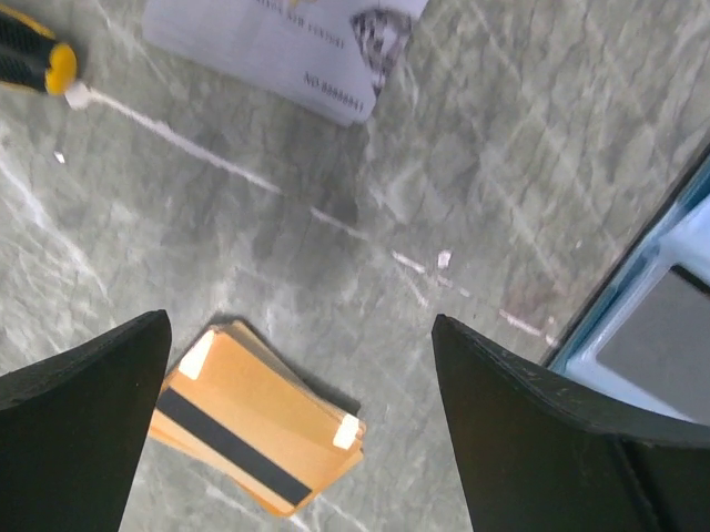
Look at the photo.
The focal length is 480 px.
**Horizontally speaking, does the grey VIP card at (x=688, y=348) need to move left or right to be in the middle of the image?
(A) left
(B) right**
(A)

**If the gripper moves 0.6 in straight forward, do its fingertips undershoot the position level with the grey VIP card?
(A) Yes
(B) No**
(A)

